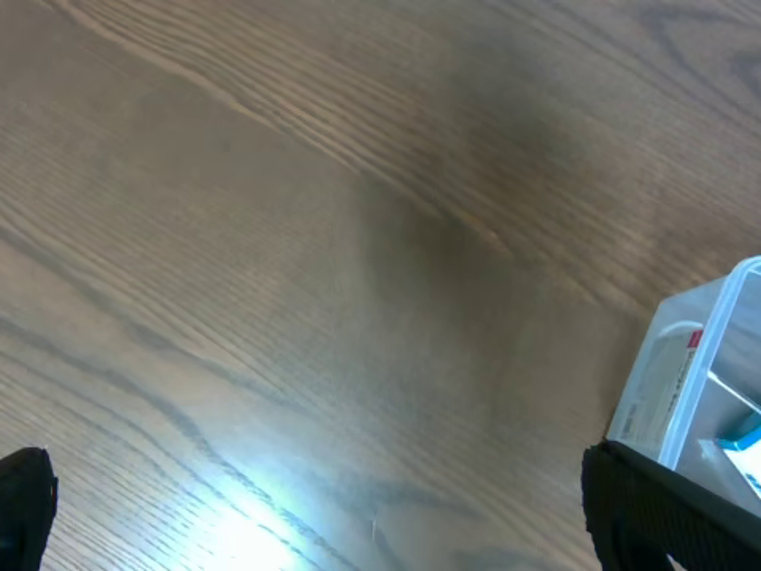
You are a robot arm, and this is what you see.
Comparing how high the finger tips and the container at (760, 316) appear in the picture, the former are lower.
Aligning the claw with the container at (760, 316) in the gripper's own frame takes 32 cm to the right and 12 cm down.
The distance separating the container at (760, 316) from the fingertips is 44 cm.
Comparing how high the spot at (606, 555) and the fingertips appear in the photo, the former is lower.
